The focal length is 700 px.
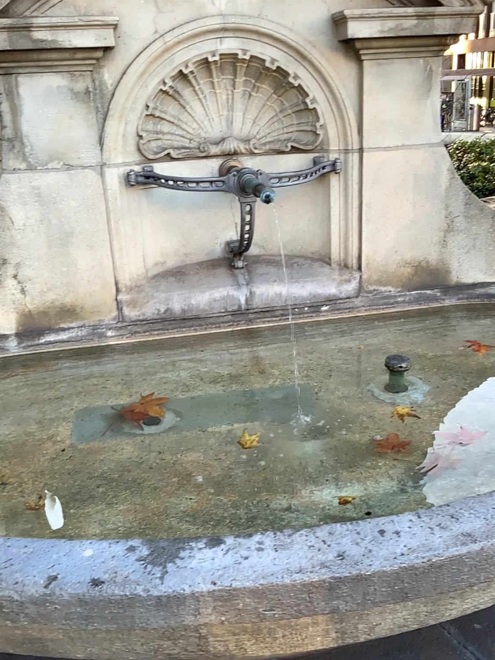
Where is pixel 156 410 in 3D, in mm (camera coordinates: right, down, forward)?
(-341, 303, 2631)

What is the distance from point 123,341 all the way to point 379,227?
3.41 feet

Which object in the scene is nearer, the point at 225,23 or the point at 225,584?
the point at 225,584

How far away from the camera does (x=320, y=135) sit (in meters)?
2.49

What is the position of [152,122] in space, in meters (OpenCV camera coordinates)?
(-0.33, -0.72, 2.41)

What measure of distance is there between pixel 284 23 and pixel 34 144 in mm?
917

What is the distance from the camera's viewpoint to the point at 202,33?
229cm

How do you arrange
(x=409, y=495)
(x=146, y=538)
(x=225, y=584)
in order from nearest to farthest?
(x=225, y=584) < (x=146, y=538) < (x=409, y=495)

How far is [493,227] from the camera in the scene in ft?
8.76

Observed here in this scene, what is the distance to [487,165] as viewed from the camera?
384cm

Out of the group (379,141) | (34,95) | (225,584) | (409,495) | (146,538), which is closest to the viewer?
(225,584)

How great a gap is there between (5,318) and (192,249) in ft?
2.30

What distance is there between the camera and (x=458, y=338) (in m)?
2.80

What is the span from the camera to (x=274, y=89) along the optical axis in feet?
8.09

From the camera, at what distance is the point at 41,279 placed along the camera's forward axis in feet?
7.93

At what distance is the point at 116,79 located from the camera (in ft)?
7.50

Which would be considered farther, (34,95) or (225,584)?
(34,95)

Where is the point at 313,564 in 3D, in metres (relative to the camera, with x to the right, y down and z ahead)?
(0.12, 0.42, 1.25)

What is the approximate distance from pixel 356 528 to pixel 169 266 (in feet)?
4.84

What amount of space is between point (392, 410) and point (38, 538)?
102cm

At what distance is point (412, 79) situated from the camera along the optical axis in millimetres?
2412

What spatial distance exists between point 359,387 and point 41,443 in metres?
1.22
